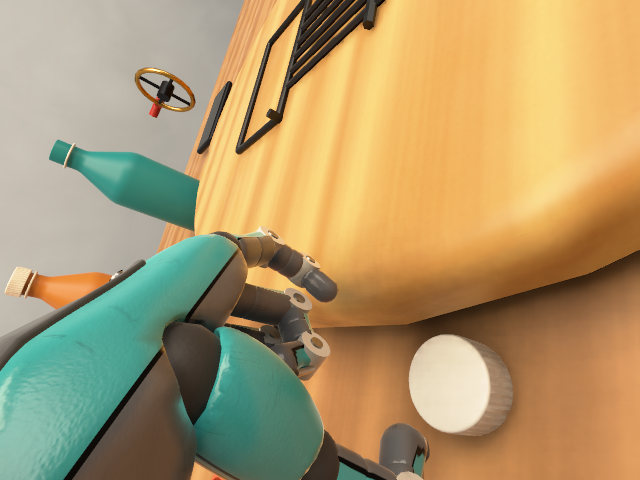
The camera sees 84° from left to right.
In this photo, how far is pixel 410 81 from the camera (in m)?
0.144

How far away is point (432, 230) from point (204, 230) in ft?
0.821

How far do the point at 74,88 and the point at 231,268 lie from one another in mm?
1393

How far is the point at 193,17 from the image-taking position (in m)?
1.424

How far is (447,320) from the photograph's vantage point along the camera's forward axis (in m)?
0.146

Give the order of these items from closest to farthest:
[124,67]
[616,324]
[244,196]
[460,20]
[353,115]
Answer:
[616,324] < [460,20] < [353,115] < [244,196] < [124,67]

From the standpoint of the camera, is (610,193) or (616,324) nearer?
(610,193)

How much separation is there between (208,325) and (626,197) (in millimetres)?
93

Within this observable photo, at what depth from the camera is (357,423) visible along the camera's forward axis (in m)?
0.165

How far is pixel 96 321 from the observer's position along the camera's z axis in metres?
0.050

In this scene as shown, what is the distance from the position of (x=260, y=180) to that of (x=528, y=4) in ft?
0.575

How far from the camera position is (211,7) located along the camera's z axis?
148.0 centimetres

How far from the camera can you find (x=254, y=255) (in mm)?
100

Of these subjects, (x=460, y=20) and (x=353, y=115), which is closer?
(x=460, y=20)

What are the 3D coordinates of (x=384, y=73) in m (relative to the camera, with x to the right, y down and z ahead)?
(0.029, -0.076, 0.163)

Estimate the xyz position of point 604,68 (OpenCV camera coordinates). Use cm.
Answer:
(6.7, -4.0, 8.4)

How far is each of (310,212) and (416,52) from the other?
8.3cm

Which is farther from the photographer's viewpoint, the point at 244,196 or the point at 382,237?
the point at 244,196

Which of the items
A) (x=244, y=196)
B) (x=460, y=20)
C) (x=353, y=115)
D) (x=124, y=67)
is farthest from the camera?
(x=124, y=67)

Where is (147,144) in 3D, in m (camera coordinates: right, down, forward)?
(-0.600, -0.332, 1.242)

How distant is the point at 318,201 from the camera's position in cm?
17.2

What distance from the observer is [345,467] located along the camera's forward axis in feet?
0.219

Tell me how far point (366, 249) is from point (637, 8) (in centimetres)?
9.4
